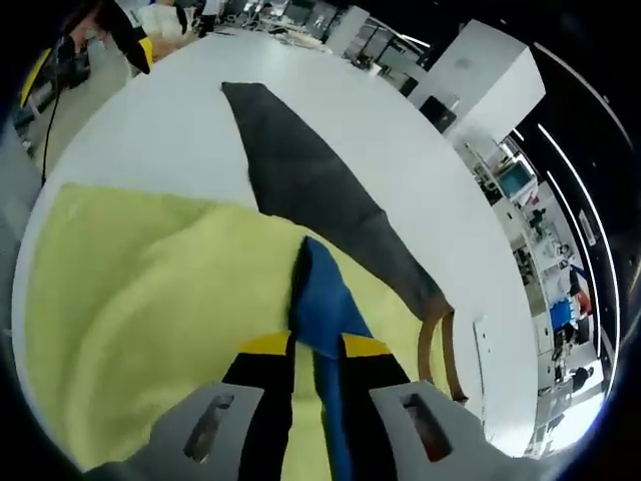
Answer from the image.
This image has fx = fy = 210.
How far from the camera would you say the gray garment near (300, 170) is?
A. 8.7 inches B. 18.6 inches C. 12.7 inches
A

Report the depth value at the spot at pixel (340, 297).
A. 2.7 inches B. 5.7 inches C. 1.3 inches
B

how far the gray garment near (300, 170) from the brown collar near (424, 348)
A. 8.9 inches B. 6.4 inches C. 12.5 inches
A

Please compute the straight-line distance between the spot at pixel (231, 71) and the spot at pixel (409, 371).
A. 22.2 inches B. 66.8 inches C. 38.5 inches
A

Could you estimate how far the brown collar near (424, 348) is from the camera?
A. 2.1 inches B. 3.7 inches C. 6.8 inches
C

